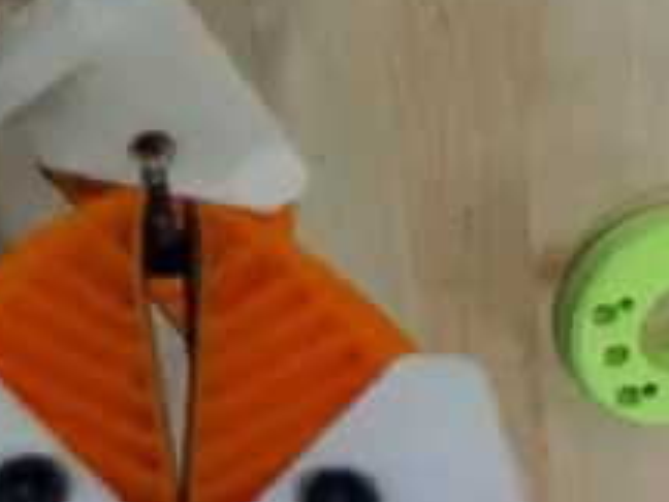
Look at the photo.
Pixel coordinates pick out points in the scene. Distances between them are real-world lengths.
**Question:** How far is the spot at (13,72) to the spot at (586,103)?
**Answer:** Approximately 28.3cm.

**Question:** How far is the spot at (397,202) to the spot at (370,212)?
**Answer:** Approximately 1.1cm.

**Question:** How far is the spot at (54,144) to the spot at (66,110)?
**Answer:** Approximately 0.8cm.

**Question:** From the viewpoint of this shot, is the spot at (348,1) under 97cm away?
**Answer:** Yes.

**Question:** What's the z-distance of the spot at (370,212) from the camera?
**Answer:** Approximately 42.8cm.

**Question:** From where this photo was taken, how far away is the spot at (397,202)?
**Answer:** Approximately 42.9cm.

